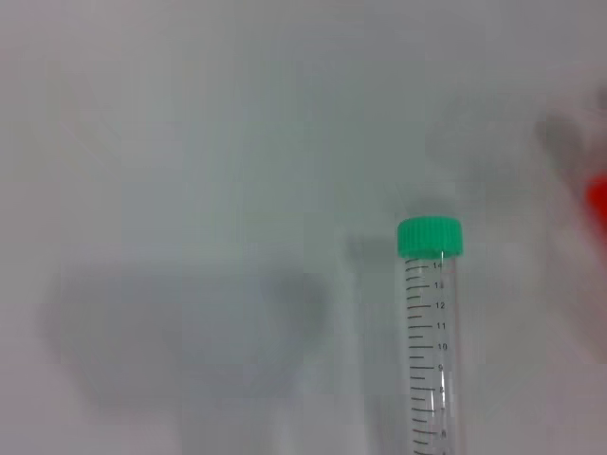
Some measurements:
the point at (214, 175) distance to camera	0.232 m
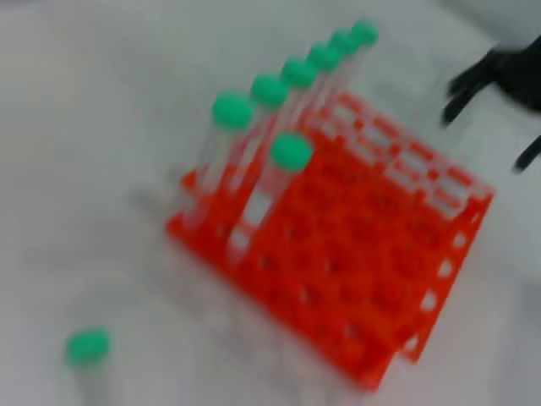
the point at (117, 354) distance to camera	0.287 m
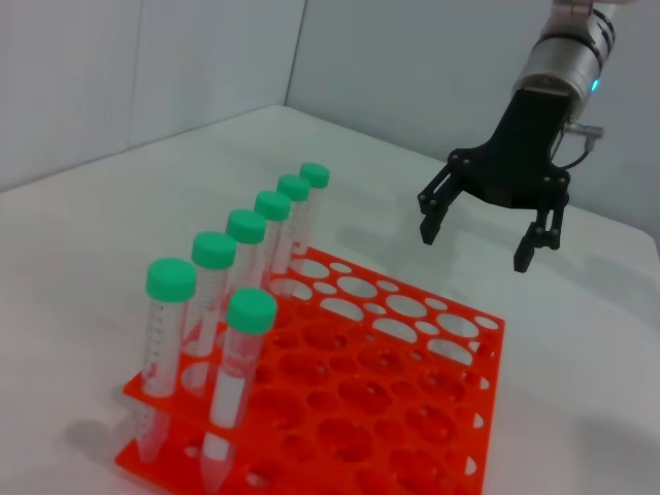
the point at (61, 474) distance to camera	0.307 m
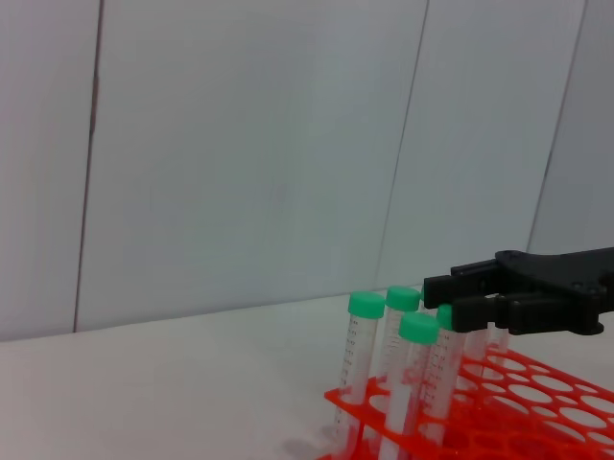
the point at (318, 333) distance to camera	0.592 m
